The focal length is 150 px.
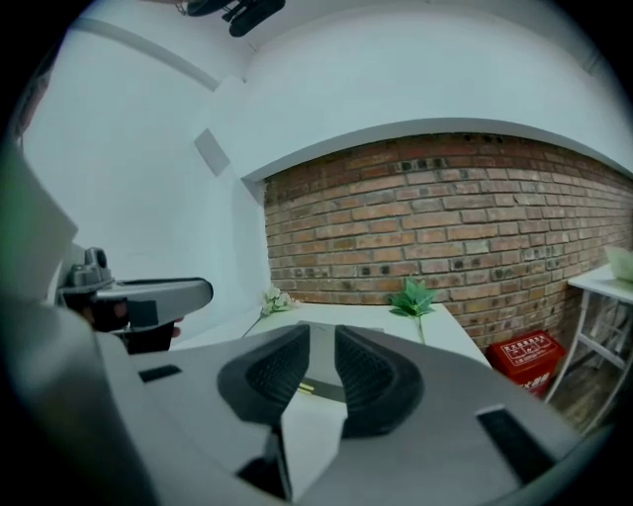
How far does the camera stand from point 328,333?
338 mm

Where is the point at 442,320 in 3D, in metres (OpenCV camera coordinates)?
(0.371, 0.216, 0.361)

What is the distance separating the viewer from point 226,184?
2.091 ft

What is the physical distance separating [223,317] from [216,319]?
0.036 meters

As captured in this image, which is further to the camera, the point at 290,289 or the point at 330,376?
the point at 290,289

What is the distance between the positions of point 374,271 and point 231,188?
752mm

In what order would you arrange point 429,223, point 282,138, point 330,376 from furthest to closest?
point 282,138
point 429,223
point 330,376

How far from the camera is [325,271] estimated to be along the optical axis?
2.175ft

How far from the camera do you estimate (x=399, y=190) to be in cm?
53.8

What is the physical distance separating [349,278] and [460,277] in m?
0.451

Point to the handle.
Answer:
[310, 388]

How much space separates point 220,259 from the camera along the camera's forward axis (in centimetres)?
65.0

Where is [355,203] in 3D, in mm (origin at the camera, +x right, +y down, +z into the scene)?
(143, -201, 608)

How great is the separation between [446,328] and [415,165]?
59.8 cm

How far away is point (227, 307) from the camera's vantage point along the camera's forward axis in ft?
2.071

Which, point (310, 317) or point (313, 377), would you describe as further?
point (310, 317)

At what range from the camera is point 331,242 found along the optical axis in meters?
0.651

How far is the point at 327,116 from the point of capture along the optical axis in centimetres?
48.2
